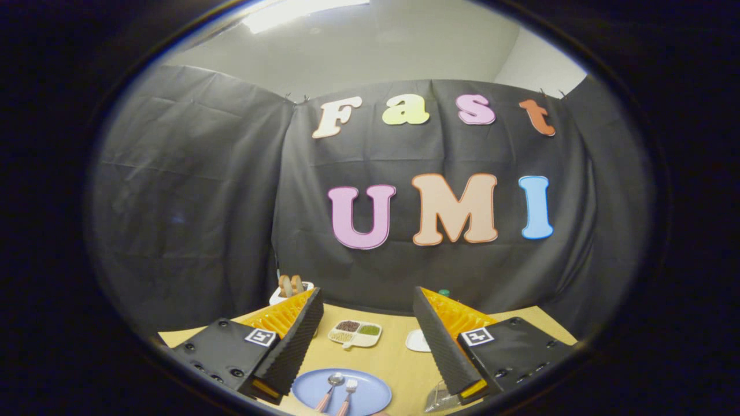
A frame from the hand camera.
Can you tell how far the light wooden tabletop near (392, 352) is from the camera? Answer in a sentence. Relative to the camera, the light wooden tabletop near (392, 352) sits at a depth of 0.414 meters.
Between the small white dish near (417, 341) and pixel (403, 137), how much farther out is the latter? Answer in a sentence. The additional distance from the camera to pixel (403, 137), beyond the small white dish near (417, 341), is 0.339 meters.
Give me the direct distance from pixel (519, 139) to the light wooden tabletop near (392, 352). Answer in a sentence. The segment joining pixel (519, 139) and the light wooden tabletop near (392, 352) has a length of 1.075 meters.
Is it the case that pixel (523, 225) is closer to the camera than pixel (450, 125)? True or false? true
